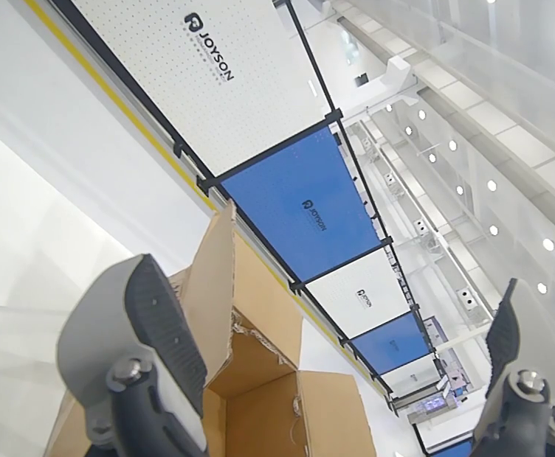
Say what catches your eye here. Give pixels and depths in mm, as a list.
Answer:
- box (267, 406): 609 mm

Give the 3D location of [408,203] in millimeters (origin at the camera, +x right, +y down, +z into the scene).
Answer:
(2882, -563, 7556)

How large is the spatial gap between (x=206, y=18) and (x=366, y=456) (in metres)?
2.356

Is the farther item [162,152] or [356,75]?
[356,75]

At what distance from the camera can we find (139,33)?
7.241 feet

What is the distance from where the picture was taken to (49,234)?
1.726ft

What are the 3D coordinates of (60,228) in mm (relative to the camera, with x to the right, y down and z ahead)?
(-310, 2, 549)

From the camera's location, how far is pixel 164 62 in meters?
2.307

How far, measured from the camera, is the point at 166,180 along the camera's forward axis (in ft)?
7.856

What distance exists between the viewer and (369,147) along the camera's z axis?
826.0 centimetres

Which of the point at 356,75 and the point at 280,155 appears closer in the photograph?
the point at 280,155

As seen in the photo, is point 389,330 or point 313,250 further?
point 389,330

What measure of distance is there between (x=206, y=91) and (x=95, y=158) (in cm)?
90.7

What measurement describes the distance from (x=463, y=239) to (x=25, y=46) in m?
7.702

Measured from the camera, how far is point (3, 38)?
1.665 m

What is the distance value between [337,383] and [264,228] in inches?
102.43

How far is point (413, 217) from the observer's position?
7.406 m

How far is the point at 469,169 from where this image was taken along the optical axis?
715.1 cm
